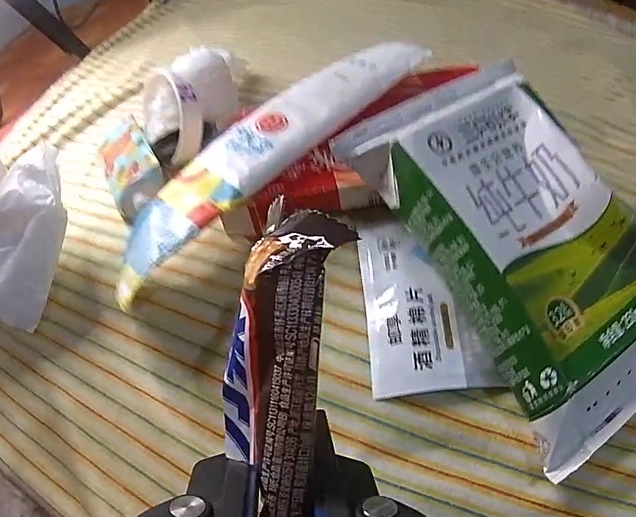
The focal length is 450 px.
How far away from the viewer does the candy wrapper at (x=285, y=350) sit? -> 8.3 centimetres
Figure out whether the long tube pack at (x=270, y=145) or the milk carton at (x=533, y=247) is nearer the camera. -> The milk carton
Give an estimate of the distance between the candy wrapper at (x=285, y=350) and pixel (x=498, y=434). -> 9.6 centimetres
Not the pixel distance, the real one: how far is the white sachet at (x=409, y=321) from pixel (x=345, y=108)? -> 10.4 centimetres
Looking at this photo, what's the depth of the white sachet at (x=409, y=321)? -> 16.0 centimetres
